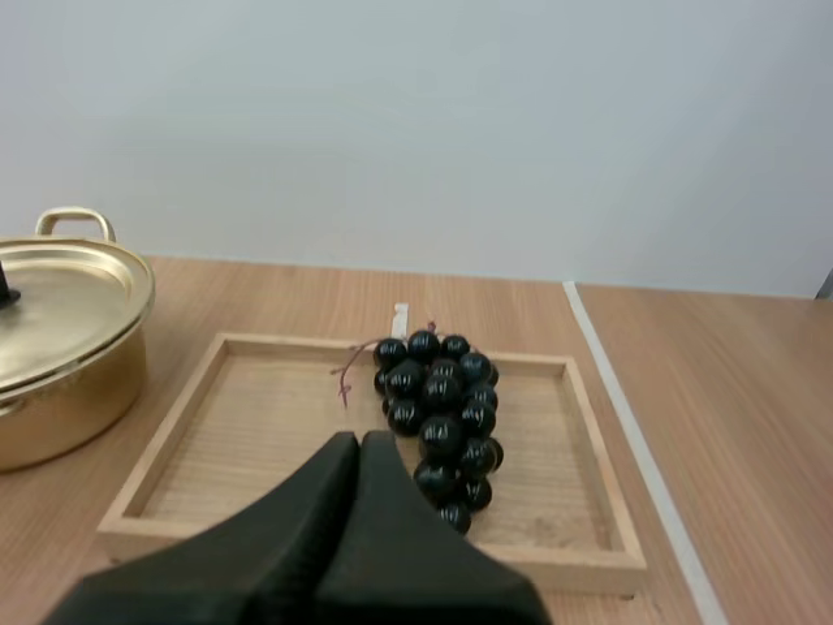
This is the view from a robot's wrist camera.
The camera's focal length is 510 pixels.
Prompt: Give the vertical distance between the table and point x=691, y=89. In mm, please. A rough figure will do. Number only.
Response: 184

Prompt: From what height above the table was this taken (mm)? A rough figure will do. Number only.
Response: 249

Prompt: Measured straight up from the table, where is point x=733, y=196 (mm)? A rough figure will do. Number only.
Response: 99

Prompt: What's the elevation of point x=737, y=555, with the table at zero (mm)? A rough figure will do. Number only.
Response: 0

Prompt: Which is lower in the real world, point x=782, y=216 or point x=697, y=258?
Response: point x=697, y=258

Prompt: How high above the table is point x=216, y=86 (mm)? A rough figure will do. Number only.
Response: 161

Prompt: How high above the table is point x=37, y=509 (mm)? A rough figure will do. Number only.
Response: 0

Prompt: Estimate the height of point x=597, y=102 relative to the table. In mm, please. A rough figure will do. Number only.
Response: 169

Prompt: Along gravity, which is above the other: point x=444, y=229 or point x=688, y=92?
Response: point x=688, y=92

